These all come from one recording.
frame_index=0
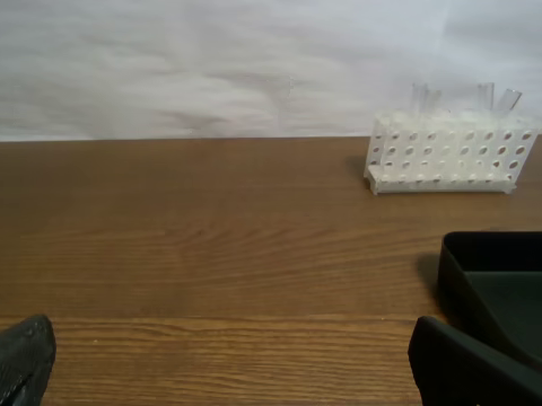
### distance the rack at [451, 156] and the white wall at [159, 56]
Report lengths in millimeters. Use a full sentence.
The rack at [451, 156] and the white wall at [159, 56] sit about 433 mm from each other.

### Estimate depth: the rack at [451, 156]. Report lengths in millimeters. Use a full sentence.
Relative to the camera, the rack at [451, 156] sits at a depth of 479 mm.

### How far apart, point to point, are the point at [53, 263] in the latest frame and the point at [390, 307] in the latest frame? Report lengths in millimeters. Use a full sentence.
The segment joining the point at [53, 263] in the latest frame and the point at [390, 307] in the latest frame has a length of 332 mm.

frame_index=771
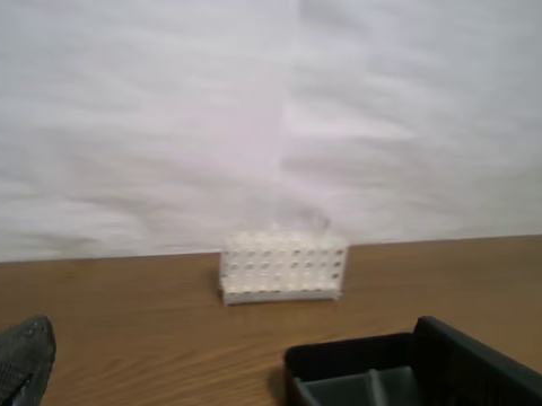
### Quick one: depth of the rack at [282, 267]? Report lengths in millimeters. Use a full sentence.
From the viewpoint of this photo, the rack at [282, 267] is 533 mm away.

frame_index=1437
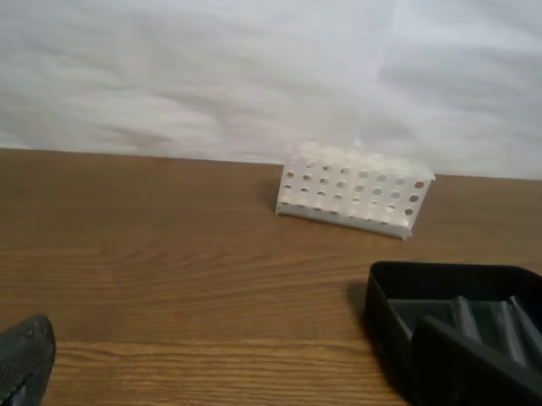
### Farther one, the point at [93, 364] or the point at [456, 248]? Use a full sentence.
Depth comparison of the point at [93, 364] and the point at [456, 248]: the farther is the point at [456, 248].

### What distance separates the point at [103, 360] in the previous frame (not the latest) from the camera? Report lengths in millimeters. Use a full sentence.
From where the picture was taken, the point at [103, 360] in the previous frame (not the latest) is about 387 mm away.

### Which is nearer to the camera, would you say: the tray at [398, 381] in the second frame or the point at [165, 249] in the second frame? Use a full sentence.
Depth-wise, of the tray at [398, 381] in the second frame and the point at [165, 249] in the second frame, the nearer is the tray at [398, 381] in the second frame.

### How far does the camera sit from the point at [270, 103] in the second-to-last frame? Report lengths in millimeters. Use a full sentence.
The point at [270, 103] in the second-to-last frame appears at a camera distance of 633 mm.

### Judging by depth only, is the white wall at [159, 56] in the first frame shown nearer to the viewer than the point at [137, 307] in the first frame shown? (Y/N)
N.

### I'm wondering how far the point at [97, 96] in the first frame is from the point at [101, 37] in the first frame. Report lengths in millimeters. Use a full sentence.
The point at [101, 37] in the first frame and the point at [97, 96] in the first frame are 94 mm apart.

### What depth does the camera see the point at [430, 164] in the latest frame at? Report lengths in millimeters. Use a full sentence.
From the look of it, the point at [430, 164] in the latest frame is 716 mm from the camera.

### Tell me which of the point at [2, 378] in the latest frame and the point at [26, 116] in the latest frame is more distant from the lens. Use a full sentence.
From the camera's viewpoint, the farther of the point at [2, 378] in the latest frame and the point at [26, 116] in the latest frame is the point at [26, 116] in the latest frame.

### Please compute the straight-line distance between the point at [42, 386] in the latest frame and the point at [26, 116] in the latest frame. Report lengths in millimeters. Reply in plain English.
Straight-line distance, the point at [42, 386] in the latest frame to the point at [26, 116] in the latest frame: 595 mm.

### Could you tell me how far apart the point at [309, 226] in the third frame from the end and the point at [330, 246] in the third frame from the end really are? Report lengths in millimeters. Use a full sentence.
The segment joining the point at [309, 226] in the third frame from the end and the point at [330, 246] in the third frame from the end has a length of 40 mm.

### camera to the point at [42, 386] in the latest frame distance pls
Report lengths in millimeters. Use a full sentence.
From the lens, the point at [42, 386] in the latest frame is about 87 mm away.

